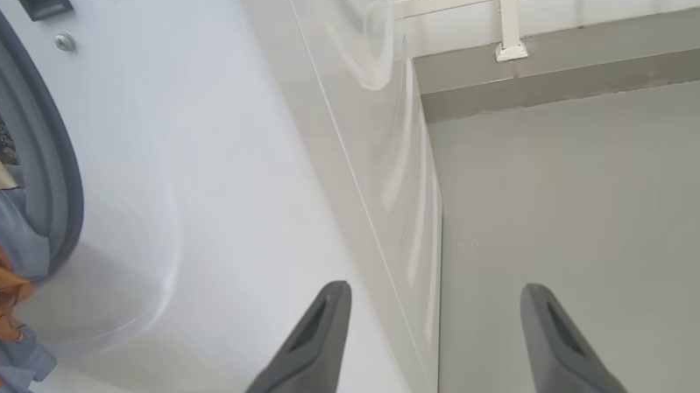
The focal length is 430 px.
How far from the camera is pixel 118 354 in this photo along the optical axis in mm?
375

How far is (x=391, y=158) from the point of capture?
0.388m

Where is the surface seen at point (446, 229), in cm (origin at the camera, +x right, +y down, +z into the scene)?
(15.5, 5.5, 68.8)

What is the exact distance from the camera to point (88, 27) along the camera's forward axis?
21.7 cm

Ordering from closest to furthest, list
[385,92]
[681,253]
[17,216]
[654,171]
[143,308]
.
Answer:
[17,216]
[143,308]
[385,92]
[681,253]
[654,171]

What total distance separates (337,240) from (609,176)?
0.606m

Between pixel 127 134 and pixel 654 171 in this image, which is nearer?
pixel 127 134

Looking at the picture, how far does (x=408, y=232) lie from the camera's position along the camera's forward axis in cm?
42.3

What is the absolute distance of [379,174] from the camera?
342 millimetres

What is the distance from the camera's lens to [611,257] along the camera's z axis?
53.7 cm

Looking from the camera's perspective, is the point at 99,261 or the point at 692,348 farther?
the point at 692,348

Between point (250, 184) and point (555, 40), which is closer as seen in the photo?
point (250, 184)

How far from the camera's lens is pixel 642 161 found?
67.1 centimetres

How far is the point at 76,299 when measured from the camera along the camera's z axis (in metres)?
0.365

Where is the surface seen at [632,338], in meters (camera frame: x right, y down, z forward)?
(0.318, 0.161, 0.439)

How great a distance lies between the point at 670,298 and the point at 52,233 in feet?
1.984

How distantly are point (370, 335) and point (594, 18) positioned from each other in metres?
1.033

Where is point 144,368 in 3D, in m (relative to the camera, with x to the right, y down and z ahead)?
(-0.170, 0.145, 0.382)

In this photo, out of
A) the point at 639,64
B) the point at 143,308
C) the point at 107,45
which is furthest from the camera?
the point at 639,64

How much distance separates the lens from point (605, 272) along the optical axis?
521mm

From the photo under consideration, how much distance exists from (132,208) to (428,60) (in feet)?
3.013

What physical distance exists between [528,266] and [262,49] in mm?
501

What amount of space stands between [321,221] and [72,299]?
242mm
